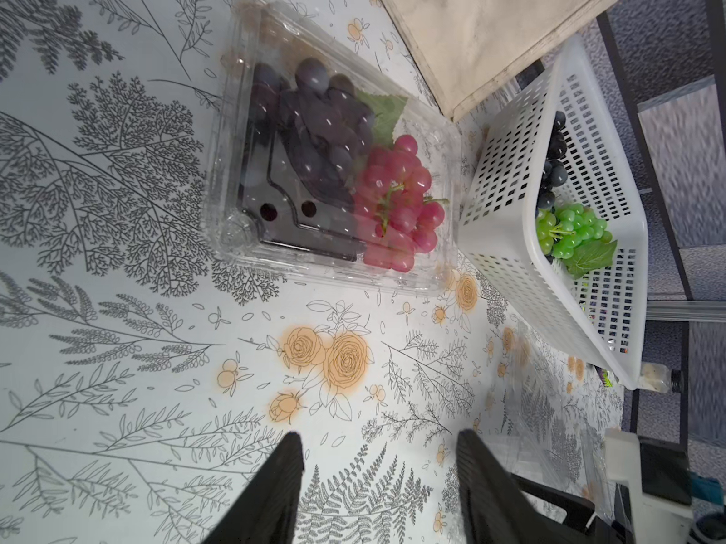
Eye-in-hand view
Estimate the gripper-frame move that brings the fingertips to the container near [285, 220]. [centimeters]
Left by 4.7 cm; up by 3.8 cm; forward by 9.1 cm
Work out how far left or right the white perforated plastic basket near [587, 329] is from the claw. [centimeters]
Right by 20.5 cm
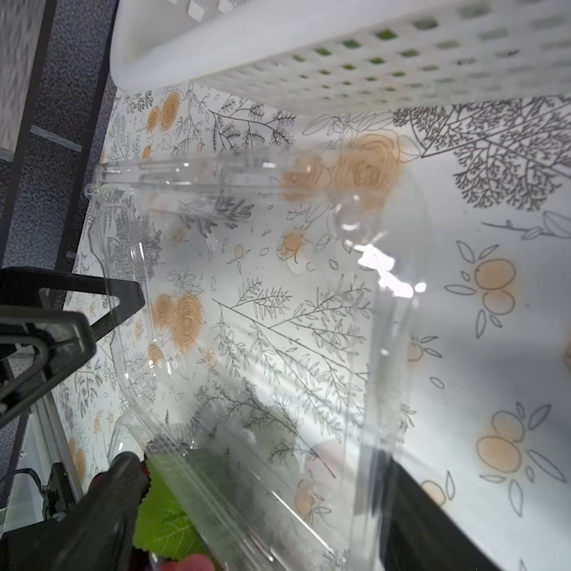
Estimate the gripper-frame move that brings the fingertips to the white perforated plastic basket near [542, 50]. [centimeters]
Right by 7.6 cm; up by 10.2 cm; forward by 3.9 cm
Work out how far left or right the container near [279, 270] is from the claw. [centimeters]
Right by 1.7 cm
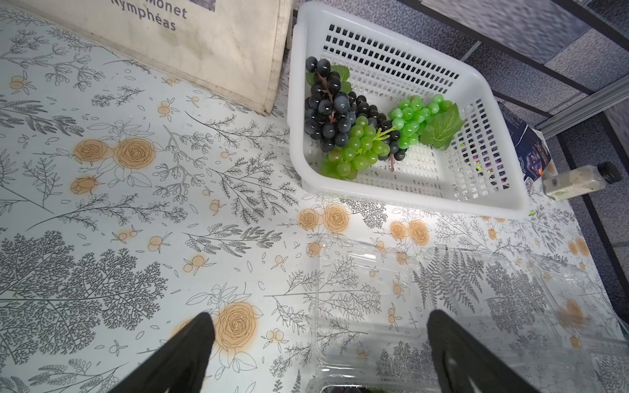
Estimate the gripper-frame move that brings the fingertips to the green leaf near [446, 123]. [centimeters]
Right by 21.8 cm; up by 2.0 cm; forward by 32.3 cm
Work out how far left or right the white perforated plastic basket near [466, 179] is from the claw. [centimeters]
Right by 25.6 cm
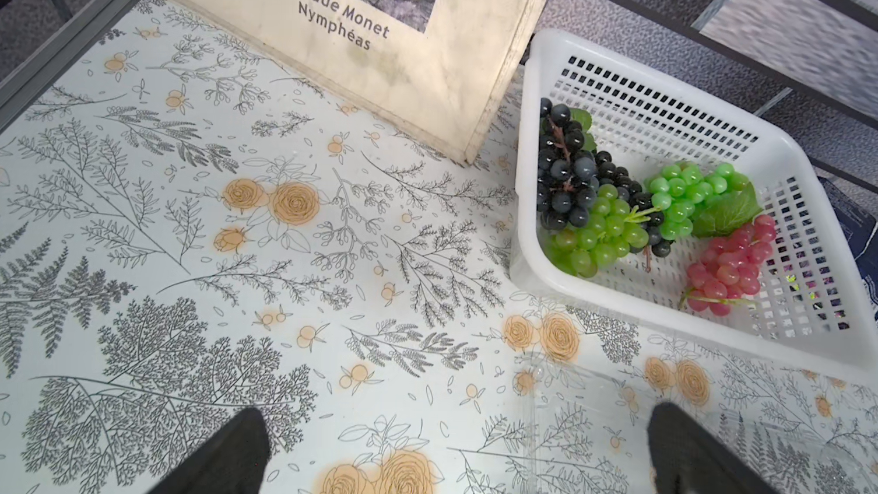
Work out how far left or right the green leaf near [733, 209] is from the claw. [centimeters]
Right by 30.2 cm
